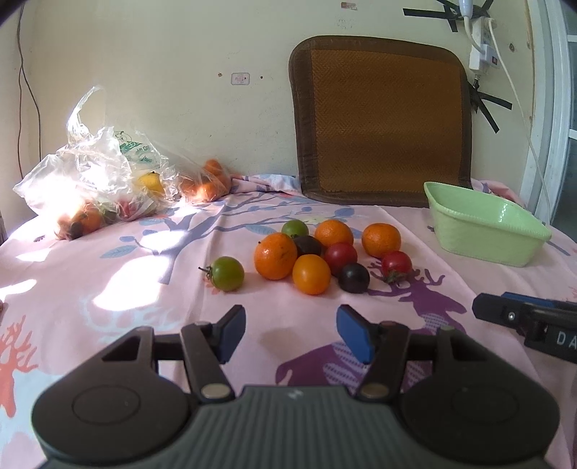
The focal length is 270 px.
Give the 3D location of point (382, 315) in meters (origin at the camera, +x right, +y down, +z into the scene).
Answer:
(0.064, 0.050, 0.187)

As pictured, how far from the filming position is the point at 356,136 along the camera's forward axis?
1.510ft

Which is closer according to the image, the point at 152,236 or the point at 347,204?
the point at 152,236

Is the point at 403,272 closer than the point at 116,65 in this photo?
Yes

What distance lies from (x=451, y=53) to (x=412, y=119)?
196mm

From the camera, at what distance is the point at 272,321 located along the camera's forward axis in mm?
180

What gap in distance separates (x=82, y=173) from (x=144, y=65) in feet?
0.80

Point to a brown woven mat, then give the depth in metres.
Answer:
(382, 122), 0.448 metres

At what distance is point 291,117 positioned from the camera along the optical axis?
45.3 cm

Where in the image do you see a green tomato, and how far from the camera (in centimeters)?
(227, 272), 20.0 centimeters

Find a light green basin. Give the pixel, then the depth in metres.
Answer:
(483, 227), 0.236 metres

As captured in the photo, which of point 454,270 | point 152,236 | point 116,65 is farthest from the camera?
point 116,65

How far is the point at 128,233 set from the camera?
295mm

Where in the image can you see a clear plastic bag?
[97, 180]

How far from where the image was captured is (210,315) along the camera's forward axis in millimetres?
182

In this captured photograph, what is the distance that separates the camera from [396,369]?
6.6 centimetres

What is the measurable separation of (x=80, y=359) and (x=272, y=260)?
0.17 meters

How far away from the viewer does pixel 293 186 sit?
0.47 metres

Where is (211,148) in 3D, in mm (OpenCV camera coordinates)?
(-159, -188, 467)

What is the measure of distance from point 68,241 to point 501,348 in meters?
0.49

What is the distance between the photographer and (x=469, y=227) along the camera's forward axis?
0.24 meters
